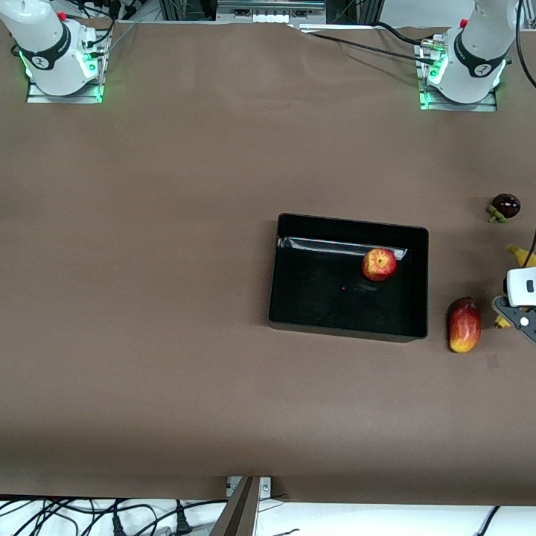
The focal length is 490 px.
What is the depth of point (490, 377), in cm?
103.5
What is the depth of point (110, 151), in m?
1.21
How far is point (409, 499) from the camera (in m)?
0.96
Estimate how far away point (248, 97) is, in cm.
125.2
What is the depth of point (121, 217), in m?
1.15
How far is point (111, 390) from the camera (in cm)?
102.4
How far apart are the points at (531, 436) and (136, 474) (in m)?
0.81
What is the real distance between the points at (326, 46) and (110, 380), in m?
0.99
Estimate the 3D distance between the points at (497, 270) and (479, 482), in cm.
45.9
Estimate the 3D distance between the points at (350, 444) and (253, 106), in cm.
83.6
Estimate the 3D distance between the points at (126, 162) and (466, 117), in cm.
86.6
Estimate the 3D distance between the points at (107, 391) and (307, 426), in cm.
42.5
